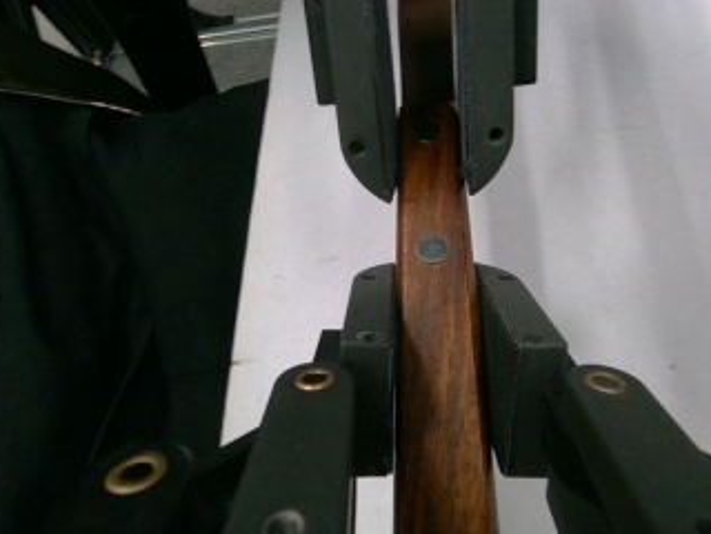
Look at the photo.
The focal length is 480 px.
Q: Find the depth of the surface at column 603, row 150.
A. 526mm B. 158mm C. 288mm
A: B.
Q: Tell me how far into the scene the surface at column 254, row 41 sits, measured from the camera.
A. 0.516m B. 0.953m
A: B.
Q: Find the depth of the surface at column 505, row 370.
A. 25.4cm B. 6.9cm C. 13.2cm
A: B.
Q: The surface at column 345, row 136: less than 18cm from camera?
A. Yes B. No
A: A.
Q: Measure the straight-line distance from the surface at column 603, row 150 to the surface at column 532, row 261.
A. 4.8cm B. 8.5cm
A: A.
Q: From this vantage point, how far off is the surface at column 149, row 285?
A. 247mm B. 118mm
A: A.
